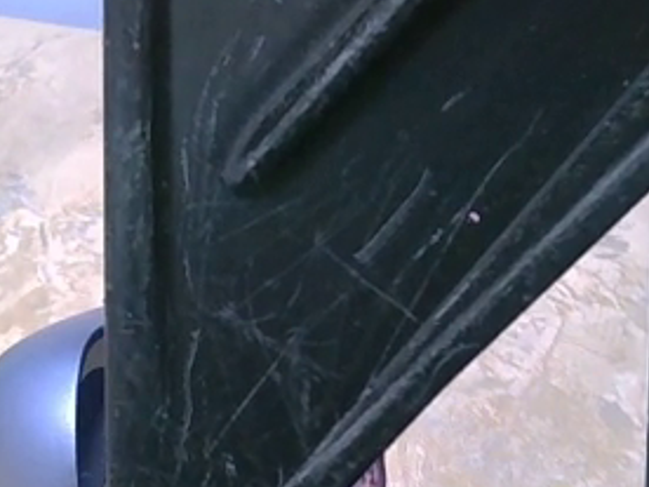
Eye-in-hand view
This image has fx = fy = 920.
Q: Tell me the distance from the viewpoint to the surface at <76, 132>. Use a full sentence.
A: The distance from the camera to the surface at <76, 132> is 55.7 cm.
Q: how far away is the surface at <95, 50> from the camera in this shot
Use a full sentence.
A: The z-distance from the camera to the surface at <95, 50> is 64.7 cm.
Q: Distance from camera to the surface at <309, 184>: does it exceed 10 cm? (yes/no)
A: No
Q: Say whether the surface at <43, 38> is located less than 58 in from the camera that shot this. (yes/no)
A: Yes
